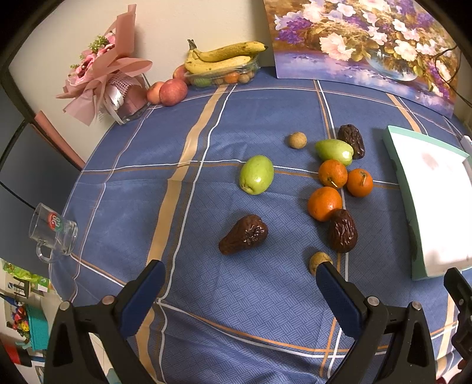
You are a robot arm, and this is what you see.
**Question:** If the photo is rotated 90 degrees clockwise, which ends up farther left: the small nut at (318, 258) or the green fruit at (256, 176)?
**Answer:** The small nut

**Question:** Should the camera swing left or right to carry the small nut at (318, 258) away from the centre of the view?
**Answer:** Left

